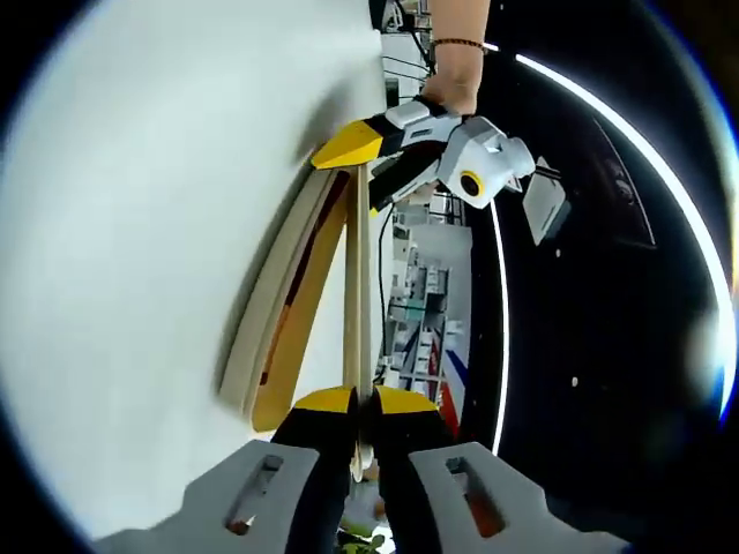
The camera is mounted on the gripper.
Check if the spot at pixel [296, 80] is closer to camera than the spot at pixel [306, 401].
No.
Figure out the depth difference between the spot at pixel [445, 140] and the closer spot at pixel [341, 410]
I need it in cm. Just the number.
10.8
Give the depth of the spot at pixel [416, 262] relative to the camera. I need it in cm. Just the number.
572.9
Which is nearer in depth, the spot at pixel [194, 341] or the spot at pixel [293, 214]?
spot at pixel [194, 341]
